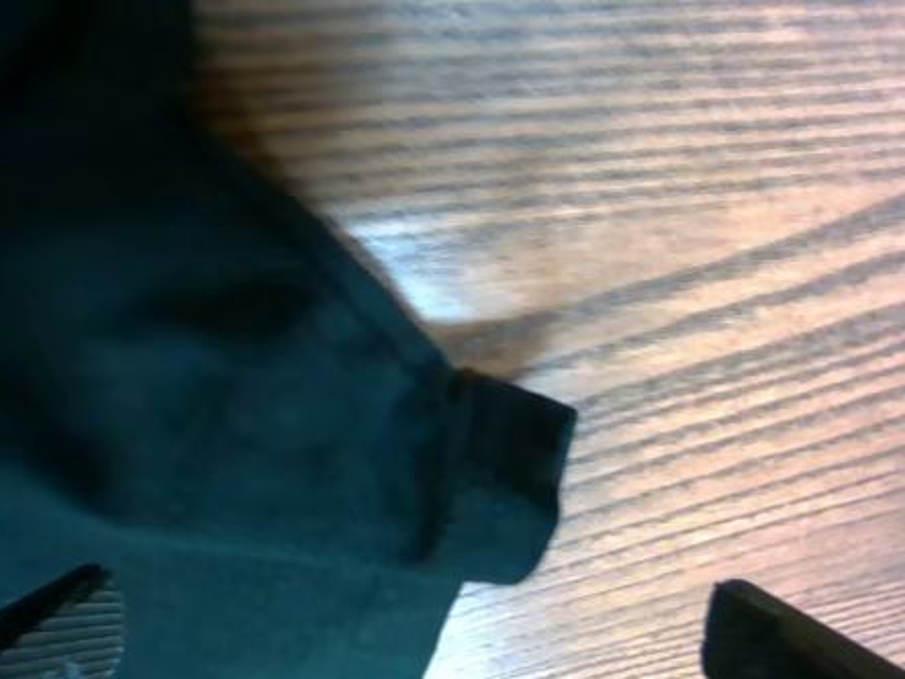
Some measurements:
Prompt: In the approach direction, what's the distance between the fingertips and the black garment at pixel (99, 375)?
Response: Counting only the direction the gripper points, the black garment at pixel (99, 375) is ahead of the jaw tips by 0.019 meters.

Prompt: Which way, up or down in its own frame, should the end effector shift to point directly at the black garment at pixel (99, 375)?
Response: In the gripper frame, pointing straight at the black garment at pixel (99, 375) requires the gripper to move up.

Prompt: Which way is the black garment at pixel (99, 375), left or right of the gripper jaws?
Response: The black garment at pixel (99, 375) lies to the gripper's left.

